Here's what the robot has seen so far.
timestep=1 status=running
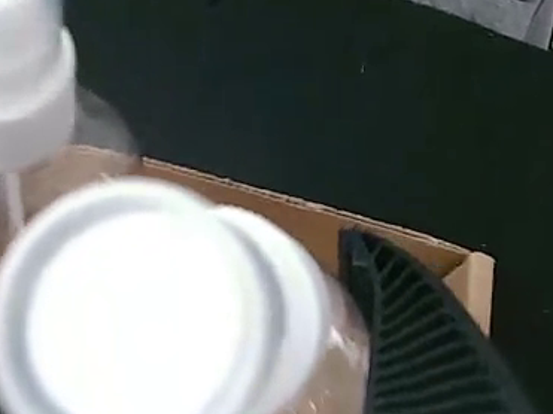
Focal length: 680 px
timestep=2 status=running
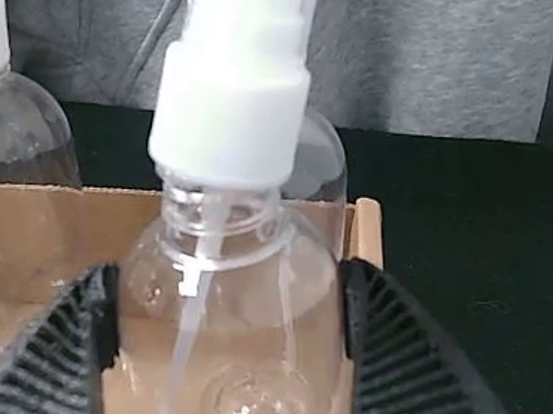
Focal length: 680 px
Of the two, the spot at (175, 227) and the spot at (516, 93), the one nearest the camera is the spot at (175, 227).
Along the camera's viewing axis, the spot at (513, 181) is 270 millimetres out.
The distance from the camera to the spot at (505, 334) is 216 millimetres.
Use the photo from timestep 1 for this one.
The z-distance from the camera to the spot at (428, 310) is 106 millimetres.
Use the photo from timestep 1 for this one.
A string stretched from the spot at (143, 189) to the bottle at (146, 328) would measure 17 millimetres.
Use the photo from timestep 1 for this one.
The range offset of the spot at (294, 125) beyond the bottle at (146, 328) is 170 millimetres.
